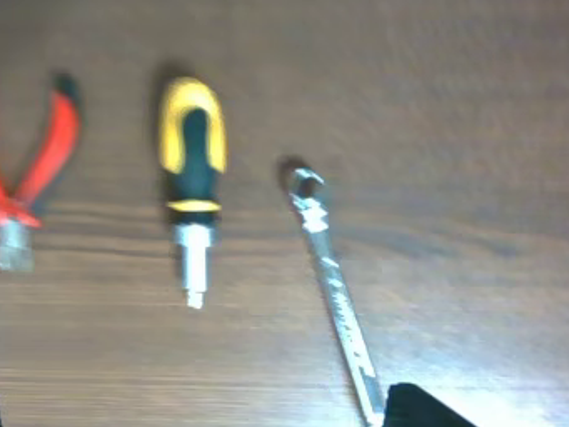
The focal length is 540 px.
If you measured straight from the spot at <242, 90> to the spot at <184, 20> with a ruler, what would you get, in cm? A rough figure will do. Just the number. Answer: 5
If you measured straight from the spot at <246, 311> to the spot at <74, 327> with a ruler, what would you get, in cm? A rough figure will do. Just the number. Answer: 10
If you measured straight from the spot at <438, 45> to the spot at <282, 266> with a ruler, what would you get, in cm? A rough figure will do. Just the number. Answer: 15
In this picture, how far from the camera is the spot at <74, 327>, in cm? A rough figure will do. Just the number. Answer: 29
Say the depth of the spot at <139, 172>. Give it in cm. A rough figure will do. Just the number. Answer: 30
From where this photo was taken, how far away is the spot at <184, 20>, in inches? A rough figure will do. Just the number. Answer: 12
